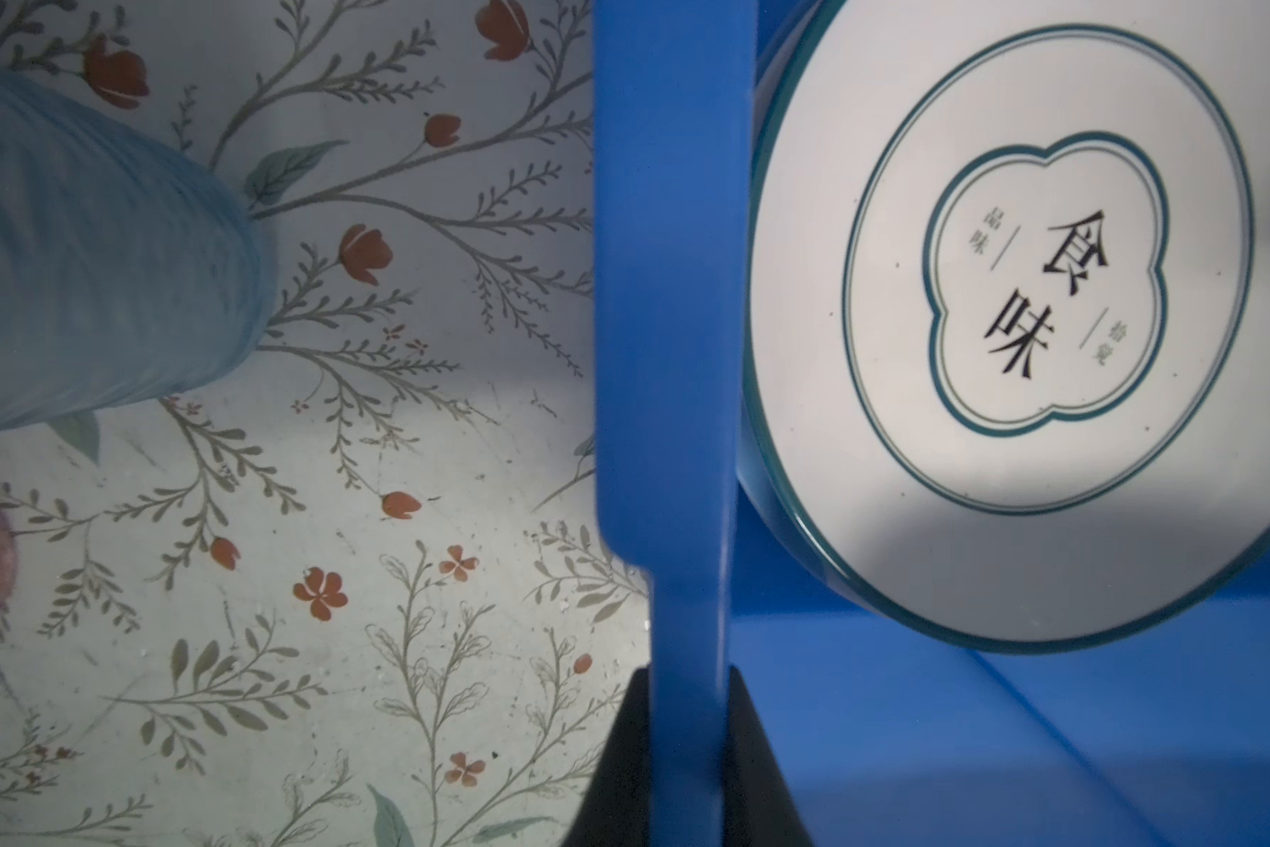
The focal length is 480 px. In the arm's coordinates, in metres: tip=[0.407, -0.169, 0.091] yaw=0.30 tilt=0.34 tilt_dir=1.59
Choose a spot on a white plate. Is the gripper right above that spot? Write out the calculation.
White plate: at (1058, 347)
Spot straight below the gripper: (678, 698)
Offset right in the image ≈ 0.121 m
Offset up in the image ≈ 0.064 m
Image right, in the arm's axes = (cos(yaw), sin(yaw)) = (cos(0.30), sin(0.30)) = (0.955, 0.296)
Image up, in the arm's axes = (-sin(yaw), cos(yaw)) = (-0.296, 0.955)
Move = offset right * image right + offset up * image up = 0.121 * (0.955, 0.296) + 0.064 * (-0.296, 0.955) = (0.097, 0.097) m
New position = tip + move = (0.407, -0.169) + (0.097, 0.097) = (0.504, -0.072) m
Length of the move = sqrt(0.097^2 + 0.097^2) = 0.137 m
Lined up (within 0.02 m)? 0.137 >= 0.02, so no
